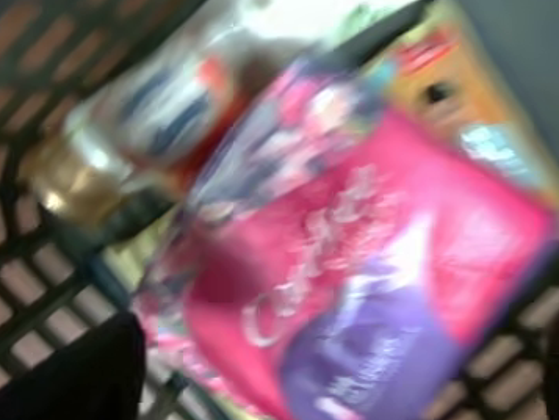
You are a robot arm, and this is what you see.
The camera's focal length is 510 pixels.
Along the camera's viewing axis, the packet at <345, 260> is 0.178 meters out.
Laterally, the packet at <345, 260> lies away from the gripper tips by 0.004 meters to the right.
